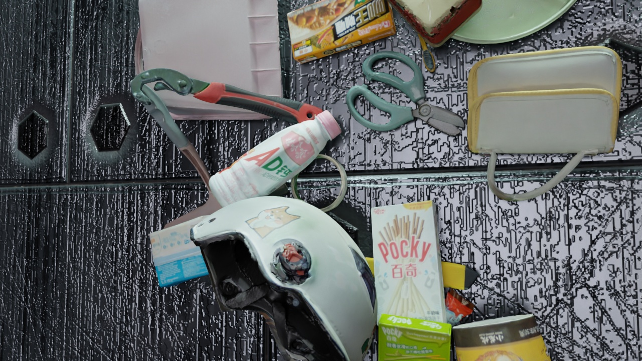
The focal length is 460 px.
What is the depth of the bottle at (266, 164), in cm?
65.4
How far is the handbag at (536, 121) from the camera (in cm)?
54.9
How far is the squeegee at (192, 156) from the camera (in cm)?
70.9
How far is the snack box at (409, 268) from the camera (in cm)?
59.5
